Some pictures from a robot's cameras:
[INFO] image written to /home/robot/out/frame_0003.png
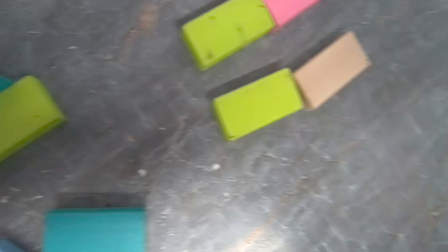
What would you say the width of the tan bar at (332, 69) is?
3.0 centimeters
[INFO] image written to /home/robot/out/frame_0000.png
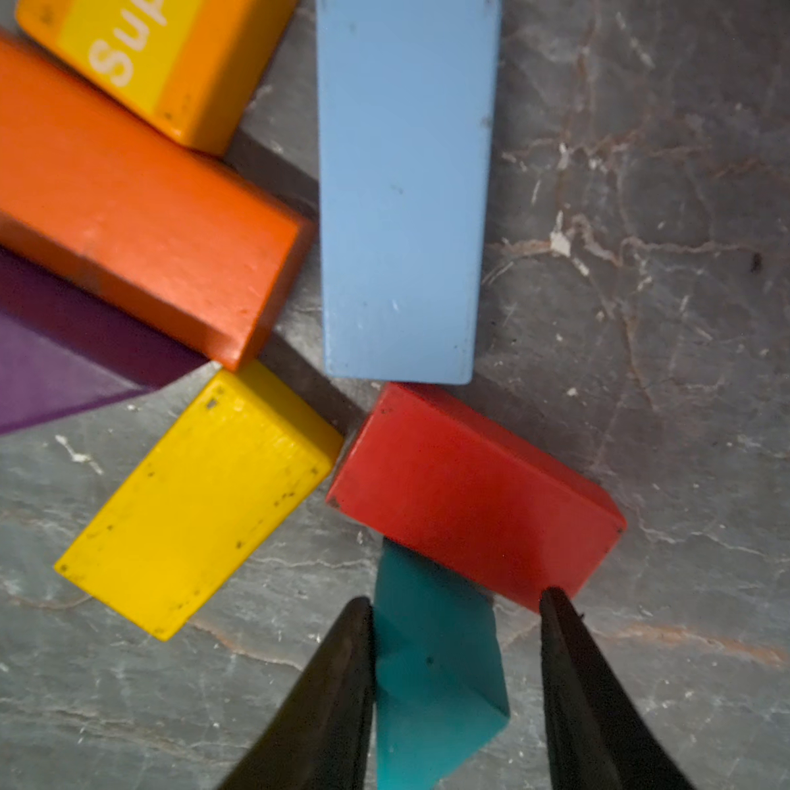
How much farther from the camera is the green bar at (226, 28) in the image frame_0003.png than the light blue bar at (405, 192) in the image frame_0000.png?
11.0 centimeters
